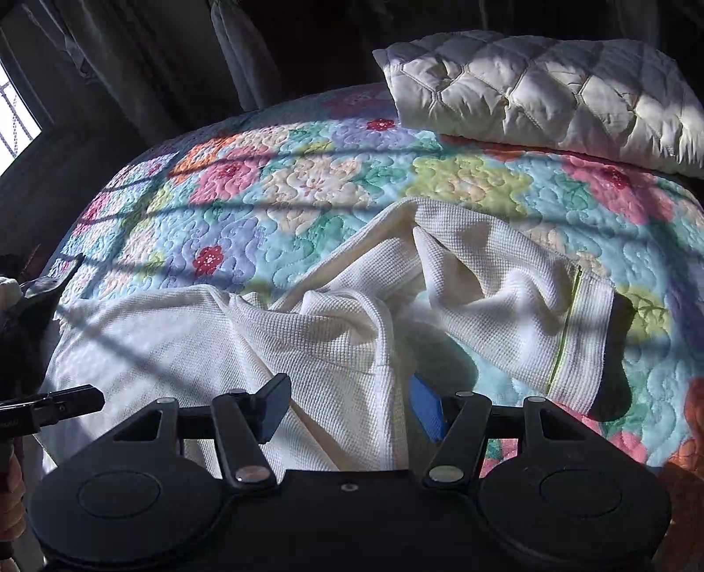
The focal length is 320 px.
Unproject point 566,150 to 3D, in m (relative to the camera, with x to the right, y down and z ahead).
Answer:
(0.280, -0.200, 0.317)

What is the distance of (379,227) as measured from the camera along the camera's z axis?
28.0cm

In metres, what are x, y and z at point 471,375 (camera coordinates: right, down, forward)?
(0.090, 0.050, 0.225)

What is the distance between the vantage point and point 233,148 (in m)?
0.55

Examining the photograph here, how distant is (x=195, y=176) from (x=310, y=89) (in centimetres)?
52.1

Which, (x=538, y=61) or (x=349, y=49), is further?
(x=349, y=49)

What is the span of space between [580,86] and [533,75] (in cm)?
6.6

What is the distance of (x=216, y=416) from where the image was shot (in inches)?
3.16

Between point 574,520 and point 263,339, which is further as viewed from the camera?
point 263,339

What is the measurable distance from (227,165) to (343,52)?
537 millimetres

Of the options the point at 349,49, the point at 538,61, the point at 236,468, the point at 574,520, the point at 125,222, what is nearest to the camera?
the point at 574,520

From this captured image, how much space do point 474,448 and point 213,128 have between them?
87.5 cm

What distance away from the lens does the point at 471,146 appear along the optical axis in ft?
1.21

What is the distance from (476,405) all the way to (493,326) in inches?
5.86

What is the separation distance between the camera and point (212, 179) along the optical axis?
499 millimetres

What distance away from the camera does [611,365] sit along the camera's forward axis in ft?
0.60

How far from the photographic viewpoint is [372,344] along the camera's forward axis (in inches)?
10.01

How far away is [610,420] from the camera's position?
6.52 inches

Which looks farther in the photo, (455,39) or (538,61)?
(455,39)

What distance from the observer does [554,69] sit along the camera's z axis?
283 mm

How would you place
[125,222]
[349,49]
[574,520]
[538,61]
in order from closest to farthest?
[574,520] < [538,61] < [125,222] < [349,49]

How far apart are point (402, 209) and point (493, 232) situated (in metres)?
0.08

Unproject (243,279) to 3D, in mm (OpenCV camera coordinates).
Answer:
(-113, -30, 346)
